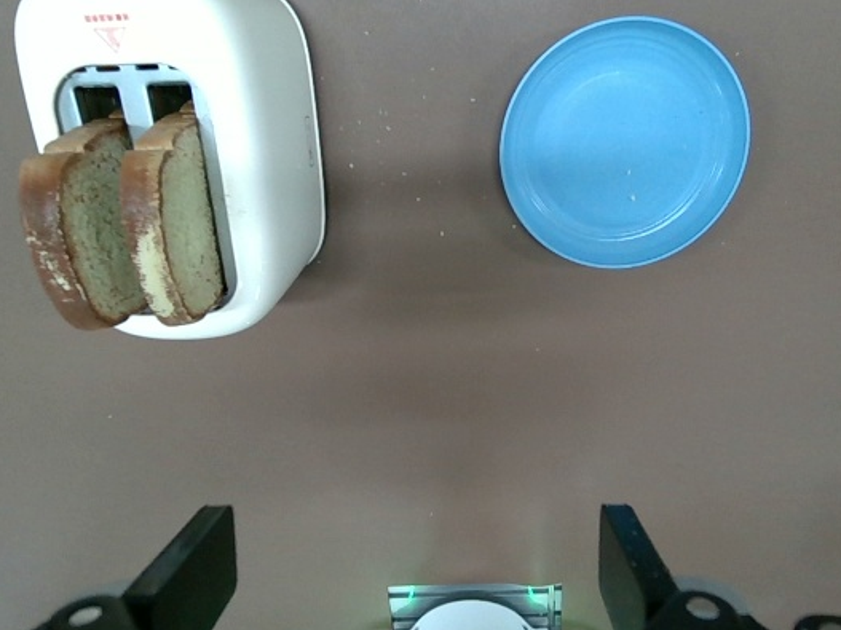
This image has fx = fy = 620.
A crop window starts centred on the image; to bring it closer to the blue plate at (x=624, y=145), should it slide left or right?
right
Suppose the image is mirrored so that its top and bottom trade places. Is the blue plate at (x=624, y=145) then on the left or right side?
right
